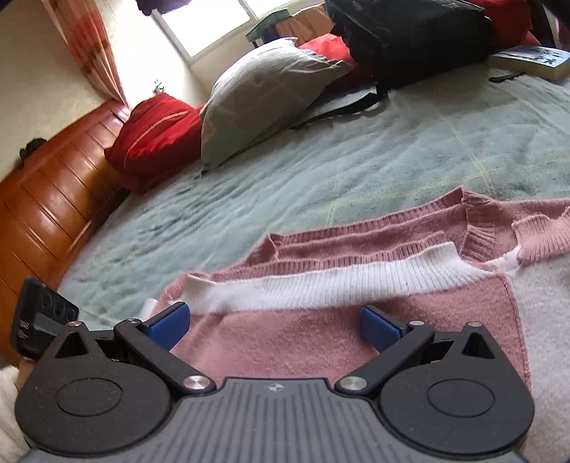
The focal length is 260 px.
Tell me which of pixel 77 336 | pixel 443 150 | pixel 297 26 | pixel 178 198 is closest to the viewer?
pixel 77 336

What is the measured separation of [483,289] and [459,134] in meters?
0.228

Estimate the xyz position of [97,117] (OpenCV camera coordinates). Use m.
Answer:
(-1.050, -0.745, 1.166)

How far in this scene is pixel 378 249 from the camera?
7.63 inches

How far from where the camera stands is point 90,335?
0.234 ft

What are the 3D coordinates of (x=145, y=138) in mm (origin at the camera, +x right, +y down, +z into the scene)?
(-531, -432, 922)

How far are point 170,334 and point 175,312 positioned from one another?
1.1cm

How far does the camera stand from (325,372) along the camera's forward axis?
0.131 m

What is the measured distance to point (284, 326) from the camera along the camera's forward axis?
0.165 meters

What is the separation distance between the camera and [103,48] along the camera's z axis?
3.411 ft

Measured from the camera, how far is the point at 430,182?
0.216 meters

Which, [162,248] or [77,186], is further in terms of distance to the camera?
[77,186]

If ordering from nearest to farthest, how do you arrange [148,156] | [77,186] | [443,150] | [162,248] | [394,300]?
[394,300]
[443,150]
[162,248]
[148,156]
[77,186]

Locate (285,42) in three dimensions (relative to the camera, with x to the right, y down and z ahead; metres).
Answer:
(0.039, -0.798, 0.828)

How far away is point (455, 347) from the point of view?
6.5 centimetres

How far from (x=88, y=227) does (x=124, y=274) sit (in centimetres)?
84.4

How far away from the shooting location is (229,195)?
17.79 inches

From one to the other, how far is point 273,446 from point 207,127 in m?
0.742

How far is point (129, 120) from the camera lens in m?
1.013

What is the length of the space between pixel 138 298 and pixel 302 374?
0.304 metres

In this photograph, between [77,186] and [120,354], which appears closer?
[120,354]

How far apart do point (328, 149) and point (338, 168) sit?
8.0 cm
